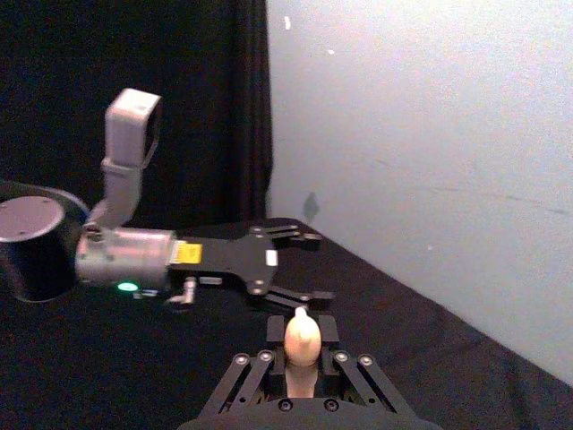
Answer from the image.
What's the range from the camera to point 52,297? approximately 31.5 centimeters
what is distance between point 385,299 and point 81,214 approximately 41.1 centimeters
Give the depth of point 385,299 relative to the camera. approximately 52.2 centimeters
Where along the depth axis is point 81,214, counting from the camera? approximately 32.8 centimeters
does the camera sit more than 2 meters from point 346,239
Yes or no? no
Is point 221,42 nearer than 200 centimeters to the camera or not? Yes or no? yes
